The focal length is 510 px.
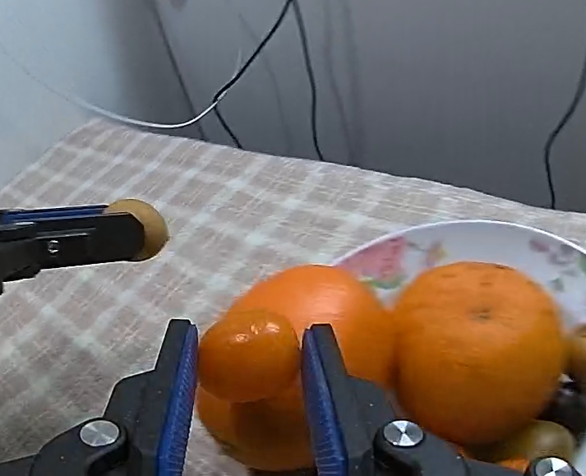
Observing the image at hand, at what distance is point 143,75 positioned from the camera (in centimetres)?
59.1

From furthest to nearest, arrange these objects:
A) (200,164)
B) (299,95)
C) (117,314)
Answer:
(299,95) → (200,164) → (117,314)

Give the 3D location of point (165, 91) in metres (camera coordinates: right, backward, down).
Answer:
(-0.165, -0.628, -0.191)

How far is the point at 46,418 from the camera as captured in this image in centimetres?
24.6

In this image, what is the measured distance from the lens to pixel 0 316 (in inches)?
12.45

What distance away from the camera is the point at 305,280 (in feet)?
0.552

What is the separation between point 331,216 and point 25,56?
0.374m

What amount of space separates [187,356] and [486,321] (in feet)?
0.355

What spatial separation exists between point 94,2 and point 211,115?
0.217 metres

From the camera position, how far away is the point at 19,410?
251mm

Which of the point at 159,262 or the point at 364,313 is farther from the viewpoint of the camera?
the point at 159,262

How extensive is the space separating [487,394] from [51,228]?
0.160 m

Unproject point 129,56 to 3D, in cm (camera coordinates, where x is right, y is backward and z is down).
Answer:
(-19.7, -56.6, -22.1)

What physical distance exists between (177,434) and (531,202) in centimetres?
46.1

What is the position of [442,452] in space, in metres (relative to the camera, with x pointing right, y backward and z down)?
(0.025, -0.074, 0.035)

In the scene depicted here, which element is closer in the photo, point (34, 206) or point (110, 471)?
point (110, 471)

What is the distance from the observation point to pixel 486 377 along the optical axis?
15.7 cm

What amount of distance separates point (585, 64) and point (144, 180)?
37.7cm

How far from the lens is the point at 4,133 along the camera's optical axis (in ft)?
1.499

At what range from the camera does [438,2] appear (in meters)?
0.383

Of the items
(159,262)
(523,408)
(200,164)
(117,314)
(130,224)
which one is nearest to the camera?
(523,408)

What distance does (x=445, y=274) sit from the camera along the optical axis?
187 millimetres
